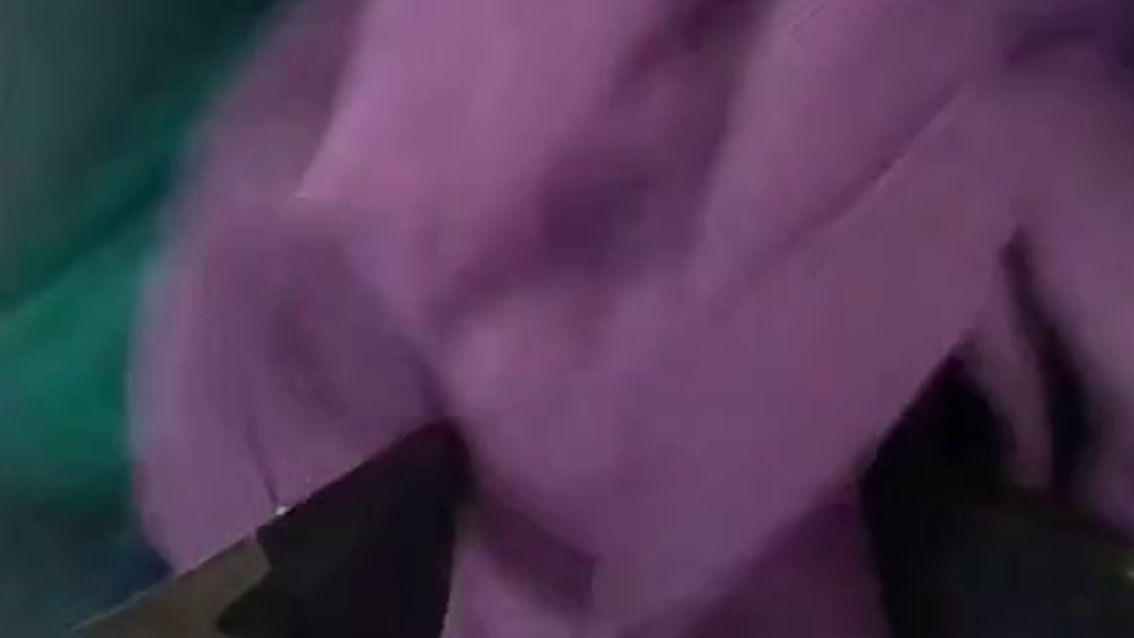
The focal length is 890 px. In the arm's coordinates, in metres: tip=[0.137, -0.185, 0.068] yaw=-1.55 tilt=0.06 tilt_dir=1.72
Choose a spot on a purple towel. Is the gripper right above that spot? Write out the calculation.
Purple towel: at (735, 214)
Where the gripper would land: (659, 459)
Offset right in the picture: about 0.006 m
Offset up in the picture: about 0.036 m
Picture right, in the arm's axes = (cos(yaw), sin(yaw)) = (cos(-1.55), sin(-1.55)) = (0.021, -1.000)
Picture up, in the arm's axes = (-sin(yaw), cos(yaw)) = (1.000, 0.021)
Move = offset right * picture right + offset up * picture up = 0.006 * (0.021, -1.000) + 0.036 * (1.000, 0.021) = (0.036, -0.005) m
Goal = tip + move = (0.137, -0.185) + (0.036, -0.005) = (0.173, -0.190) m
Length of the move = sqrt(0.036^2 + (-0.005)^2) = 0.036 m
Lined up (within 0.02 m)? 0.036 >= 0.02, so no
